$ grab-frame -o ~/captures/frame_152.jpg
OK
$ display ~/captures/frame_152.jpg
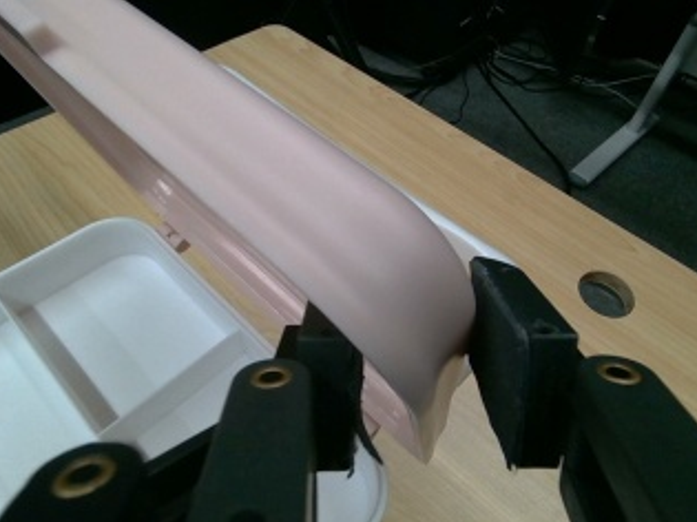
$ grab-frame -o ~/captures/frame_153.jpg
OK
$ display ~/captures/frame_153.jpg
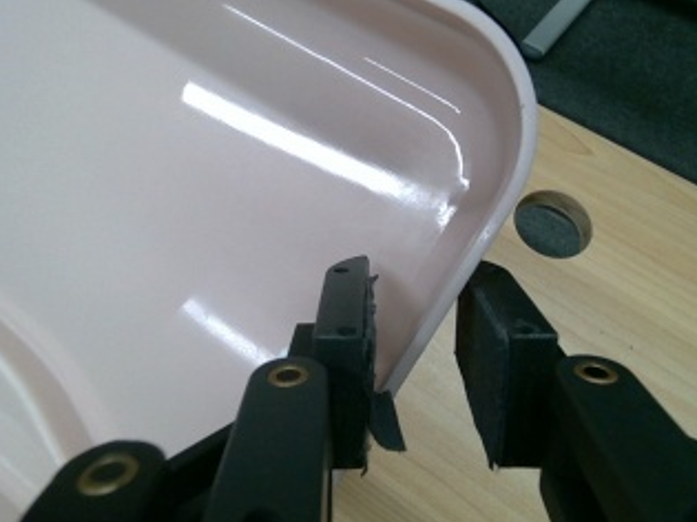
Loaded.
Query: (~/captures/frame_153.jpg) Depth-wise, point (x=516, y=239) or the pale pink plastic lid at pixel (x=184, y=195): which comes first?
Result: The pale pink plastic lid at pixel (x=184, y=195)
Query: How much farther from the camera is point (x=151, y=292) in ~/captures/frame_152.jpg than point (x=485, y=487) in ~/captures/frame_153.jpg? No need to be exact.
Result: 0.04 m
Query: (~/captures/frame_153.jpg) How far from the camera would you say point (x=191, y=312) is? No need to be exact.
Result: 0.18 m
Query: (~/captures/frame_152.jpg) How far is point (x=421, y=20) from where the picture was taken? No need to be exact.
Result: 1.55 m
